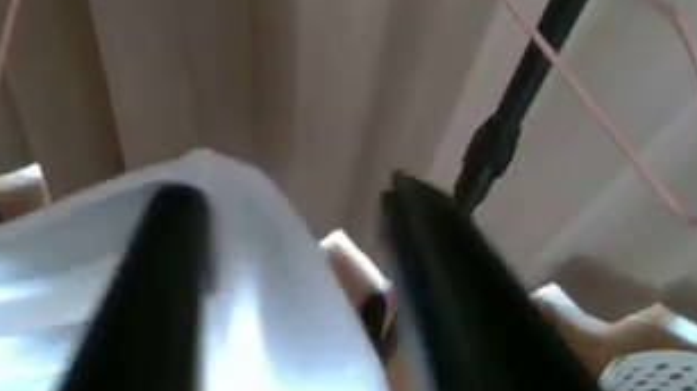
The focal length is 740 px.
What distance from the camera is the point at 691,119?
2.898 ft

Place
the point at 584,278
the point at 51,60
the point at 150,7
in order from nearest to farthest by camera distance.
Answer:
the point at 150,7, the point at 51,60, the point at 584,278

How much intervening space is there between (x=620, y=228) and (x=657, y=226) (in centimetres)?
5.9

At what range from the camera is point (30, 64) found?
0.990 metres

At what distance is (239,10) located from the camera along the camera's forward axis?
904 millimetres

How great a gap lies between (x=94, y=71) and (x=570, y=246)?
774mm

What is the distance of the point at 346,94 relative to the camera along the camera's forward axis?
100.2 centimetres

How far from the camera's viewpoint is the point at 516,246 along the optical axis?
1231mm

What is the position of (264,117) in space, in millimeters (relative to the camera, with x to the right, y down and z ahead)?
(-123, -112, 1056)

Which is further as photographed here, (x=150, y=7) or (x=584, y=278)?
(x=584, y=278)

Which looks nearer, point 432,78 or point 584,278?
point 432,78

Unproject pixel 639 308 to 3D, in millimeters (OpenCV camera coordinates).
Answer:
(488, 193, 1324)

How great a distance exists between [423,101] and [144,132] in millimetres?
381

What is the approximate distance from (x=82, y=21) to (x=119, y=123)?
0.139 meters

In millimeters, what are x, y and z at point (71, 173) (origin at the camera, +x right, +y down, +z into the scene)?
(-485, -39, 1242)

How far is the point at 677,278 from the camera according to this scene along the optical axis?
1217mm

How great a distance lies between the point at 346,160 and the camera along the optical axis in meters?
1.164

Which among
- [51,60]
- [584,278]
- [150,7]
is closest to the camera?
[150,7]

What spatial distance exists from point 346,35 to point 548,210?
16.91 inches

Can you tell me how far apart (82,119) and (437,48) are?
570 millimetres

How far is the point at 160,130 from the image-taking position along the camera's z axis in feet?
3.365

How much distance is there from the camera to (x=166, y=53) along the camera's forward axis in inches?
35.83
